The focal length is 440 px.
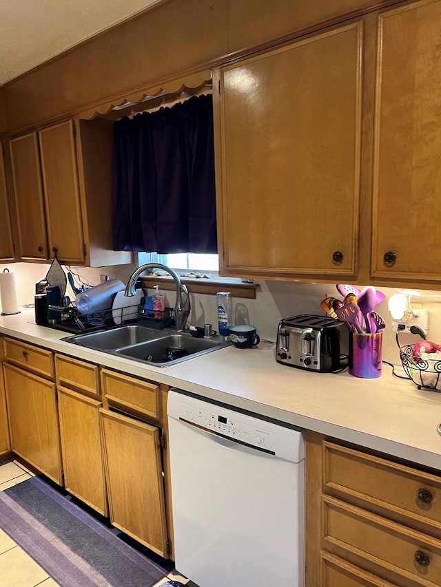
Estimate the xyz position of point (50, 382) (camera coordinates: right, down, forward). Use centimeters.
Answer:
(-93, 49, 241)

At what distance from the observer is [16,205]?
3.08 meters

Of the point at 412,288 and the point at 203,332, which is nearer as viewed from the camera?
the point at 412,288

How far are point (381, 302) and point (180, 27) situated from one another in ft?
4.69

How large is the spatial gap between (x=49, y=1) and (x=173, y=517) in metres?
2.26

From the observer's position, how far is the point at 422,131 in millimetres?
1322

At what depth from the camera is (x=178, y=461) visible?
5.65 feet

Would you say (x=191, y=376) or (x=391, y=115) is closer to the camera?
(x=391, y=115)

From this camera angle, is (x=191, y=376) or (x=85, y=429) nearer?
(x=191, y=376)

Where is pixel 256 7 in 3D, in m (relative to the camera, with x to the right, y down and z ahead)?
(0.13, -1.07, 1.64)

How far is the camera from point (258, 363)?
6.03ft

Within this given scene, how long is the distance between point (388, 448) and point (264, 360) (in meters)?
0.75

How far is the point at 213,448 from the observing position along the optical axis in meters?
1.58

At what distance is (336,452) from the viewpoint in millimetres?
1293

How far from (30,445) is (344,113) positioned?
2.50 metres

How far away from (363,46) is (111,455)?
1937mm

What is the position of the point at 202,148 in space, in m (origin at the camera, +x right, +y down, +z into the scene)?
(-0.09, -0.73, 2.23)

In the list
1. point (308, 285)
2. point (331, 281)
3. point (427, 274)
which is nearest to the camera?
point (427, 274)

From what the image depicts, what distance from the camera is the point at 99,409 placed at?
208cm

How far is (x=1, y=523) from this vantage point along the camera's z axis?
90.9 inches

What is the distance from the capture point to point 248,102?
1.73 m

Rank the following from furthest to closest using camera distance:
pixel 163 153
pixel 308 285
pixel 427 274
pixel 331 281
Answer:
pixel 163 153 > pixel 308 285 > pixel 331 281 > pixel 427 274

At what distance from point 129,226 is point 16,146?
3.35 ft
